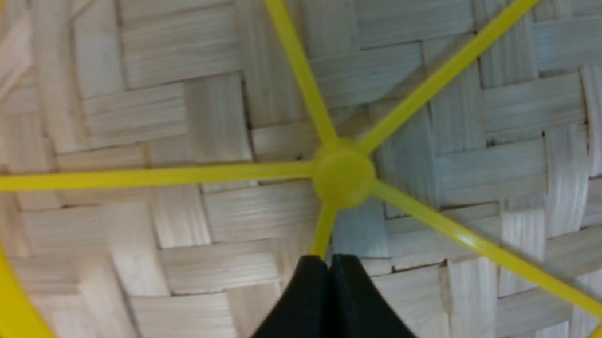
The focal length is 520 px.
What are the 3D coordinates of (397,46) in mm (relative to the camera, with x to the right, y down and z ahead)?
(22, -28, 117)

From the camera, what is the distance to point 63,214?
0.123 metres

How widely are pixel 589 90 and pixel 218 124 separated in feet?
0.288

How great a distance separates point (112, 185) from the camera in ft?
0.397

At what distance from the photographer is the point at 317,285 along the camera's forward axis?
0.098m

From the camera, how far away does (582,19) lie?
0.393 feet

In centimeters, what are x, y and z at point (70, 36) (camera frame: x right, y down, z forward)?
(-5.0, -2.9, 11.5)

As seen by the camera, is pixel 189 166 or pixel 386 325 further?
pixel 189 166

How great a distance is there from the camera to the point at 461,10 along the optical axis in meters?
0.117

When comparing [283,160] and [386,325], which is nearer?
[386,325]

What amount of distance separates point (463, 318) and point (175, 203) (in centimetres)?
7.7

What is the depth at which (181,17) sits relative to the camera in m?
0.114

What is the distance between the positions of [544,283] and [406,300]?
3.7 cm

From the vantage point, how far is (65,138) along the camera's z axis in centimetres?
11.9

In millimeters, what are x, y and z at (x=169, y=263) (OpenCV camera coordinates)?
(-31, 22, 124)

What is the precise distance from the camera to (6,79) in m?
0.118

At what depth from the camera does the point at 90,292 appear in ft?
0.415

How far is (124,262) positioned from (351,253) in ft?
0.178

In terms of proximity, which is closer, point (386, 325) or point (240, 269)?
point (386, 325)

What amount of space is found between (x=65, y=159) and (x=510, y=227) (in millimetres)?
107
